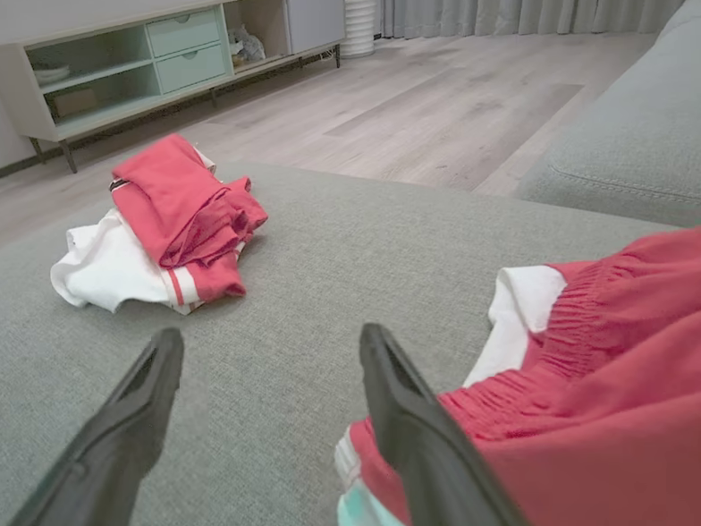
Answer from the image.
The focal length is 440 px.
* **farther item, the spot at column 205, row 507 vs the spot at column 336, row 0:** The spot at column 336, row 0
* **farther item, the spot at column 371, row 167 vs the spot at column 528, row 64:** The spot at column 528, row 64
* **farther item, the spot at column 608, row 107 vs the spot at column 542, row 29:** The spot at column 542, row 29
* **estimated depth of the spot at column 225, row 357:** 0.23m
